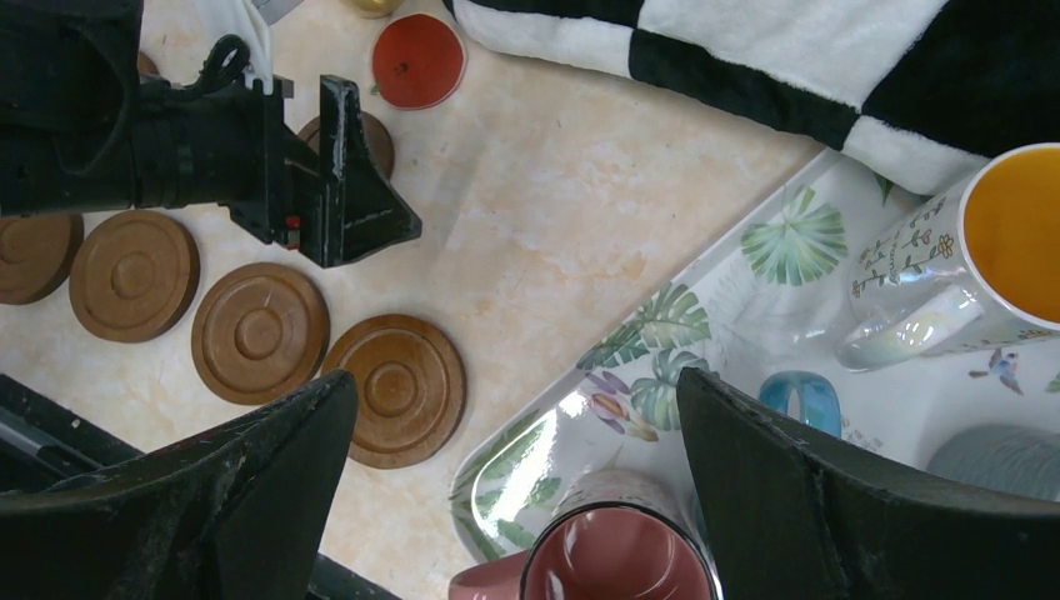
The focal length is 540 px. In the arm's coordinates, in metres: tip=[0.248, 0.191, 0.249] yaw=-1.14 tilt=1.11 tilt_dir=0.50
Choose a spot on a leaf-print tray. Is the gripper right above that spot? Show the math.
Leaf-print tray: at (749, 319)
Spot straight below the gripper: (567, 410)
Offset right in the picture ≈ 0.123 m
Offset up in the picture ≈ 0.059 m
Picture right, in the arm's axes = (cos(yaw), sin(yaw)) = (cos(-1.14), sin(-1.14)) = (0.418, -0.909)
Picture up, in the arm's axes = (-sin(yaw), cos(yaw)) = (0.909, 0.418)
Move = offset right × picture right + offset up × picture up = 0.123 × (0.418, -0.909) + 0.059 × (0.909, 0.418) = (0.105, -0.087) m
Target = tip + move = (0.248, 0.191) + (0.105, -0.087) = (0.353, 0.104) m
Length of the move = √(0.105² + (-0.087)²) = 0.136 m
Lined up (within 0.02 m)? 0.136 ≥ 0.02, so no
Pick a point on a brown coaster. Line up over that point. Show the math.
Brown coaster: at (399, 356)
Spot straight below the gripper: (567, 410)
Offset right in the picture ≈ -0.120 m
Offset up in the picture ≈ 0.038 m
Picture right, in the arm's axes = (cos(yaw), sin(yaw)) = (cos(-1.14), sin(-1.14)) = (0.418, -0.909)
Picture up, in the arm's axes = (-sin(yaw), cos(yaw)) = (0.909, 0.418)
Move = offset right × picture right + offset up × picture up = -0.120 × (0.418, -0.909) + 0.038 × (0.909, 0.418) = (-0.016, 0.125) m
Target = tip + move = (0.248, 0.191) + (-0.016, 0.125) = (0.232, 0.316) m
Length of the move = √((-0.016)² + 0.125²) = 0.126 m
Lined up before moving (within 0.02 m)? 0.126 ≥ 0.02, so no
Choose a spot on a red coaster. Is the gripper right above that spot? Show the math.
Red coaster: at (418, 53)
Spot straight below the gripper: (567, 410)
Offset right in the picture ≈ -0.118 m
Offset up in the picture ≈ 0.285 m
Picture right, in the arm's axes = (cos(yaw), sin(yaw)) = (cos(-1.14), sin(-1.14)) = (0.418, -0.909)
Picture up, in the arm's axes = (-sin(yaw), cos(yaw)) = (0.909, 0.418)
Move = offset right × picture right + offset up × picture up = -0.118 × (0.418, -0.909) + 0.285 × (0.909, 0.418) = (0.210, 0.226) m
Target = tip + move = (0.248, 0.191) + (0.210, 0.226) = (0.458, 0.417) m
Length of the move = √(0.210² + 0.226²) = 0.309 m
Lined up (within 0.02 m)? 0.309 ≥ 0.02, so no
